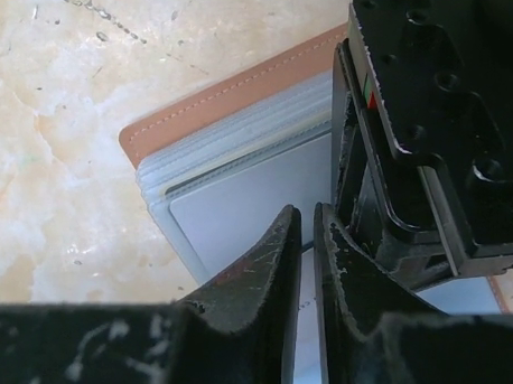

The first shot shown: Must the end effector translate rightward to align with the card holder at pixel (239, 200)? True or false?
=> False.
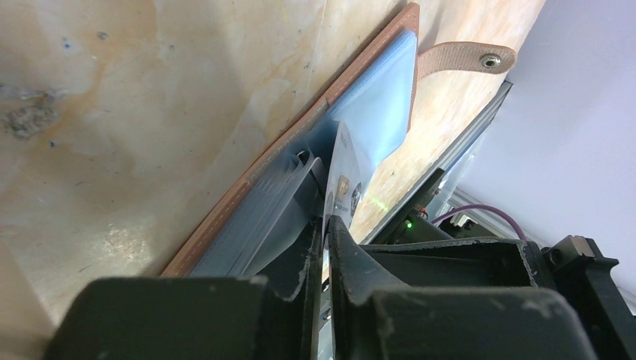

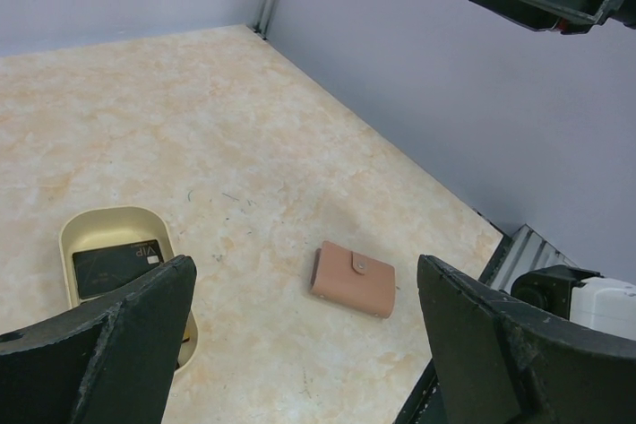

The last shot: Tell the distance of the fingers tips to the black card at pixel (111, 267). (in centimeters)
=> About 32.4 centimeters.
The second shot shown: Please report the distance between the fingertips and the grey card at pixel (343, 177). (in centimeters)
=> The grey card at pixel (343, 177) is 2.3 centimeters away.
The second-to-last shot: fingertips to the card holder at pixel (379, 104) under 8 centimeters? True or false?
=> True.
